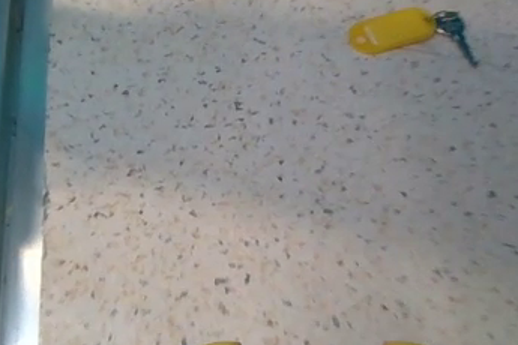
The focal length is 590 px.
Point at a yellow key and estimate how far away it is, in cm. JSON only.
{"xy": [407, 27], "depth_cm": 30.9}
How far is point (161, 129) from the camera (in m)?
0.27
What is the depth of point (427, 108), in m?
0.29
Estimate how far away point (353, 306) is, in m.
0.23
